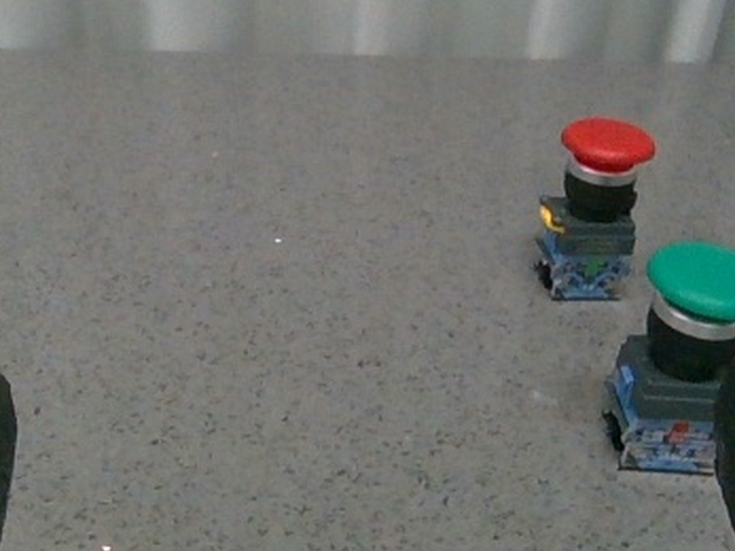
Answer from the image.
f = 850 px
Query: Estimate how far from the lens the green button at (687, 365) is.
Result: 28.6 cm
Query: how far away is pixel (32, 393) from the camera in this shot
Result: 31.6 cm
Query: What's the depth to pixel (522, 257)?
Result: 42.7 cm
Query: How far does the camera sit from pixel (331, 208)?
Result: 45.6 cm
Query: Seen from the camera, which is farther off, pixel (164, 66) or pixel (467, 465)?
Result: Pixel (164, 66)
